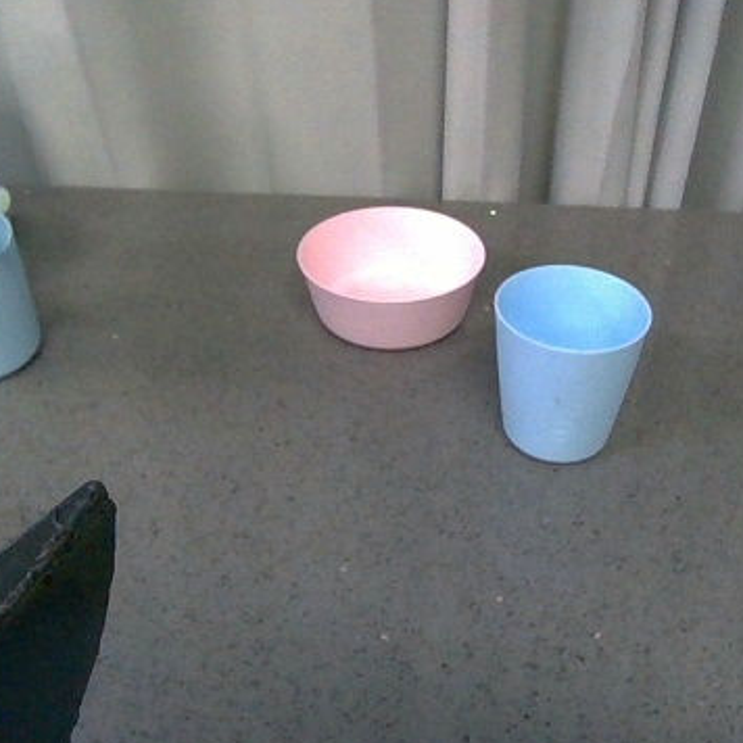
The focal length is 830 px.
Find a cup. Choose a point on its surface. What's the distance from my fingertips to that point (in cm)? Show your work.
Where the fingertips would meet: pixel (451, 501), depth ≈ 10.0 cm
Cup: pixel (574, 324), depth ≈ 45.7 cm
Ahead = object depth − fingertip depth = 45.7 − 10.0 = 35.7 cm
Right of the fingertips ≈ 9.6 cm
Down from the fingertips ≈ -1.7 cm
Total distance = √(ahead² + right² + down²) = √(35.7² + 9.6² + (-1.7)²) = 37.0 cm
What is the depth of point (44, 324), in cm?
55.1
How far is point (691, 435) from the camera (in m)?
0.459
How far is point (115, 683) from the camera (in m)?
0.336
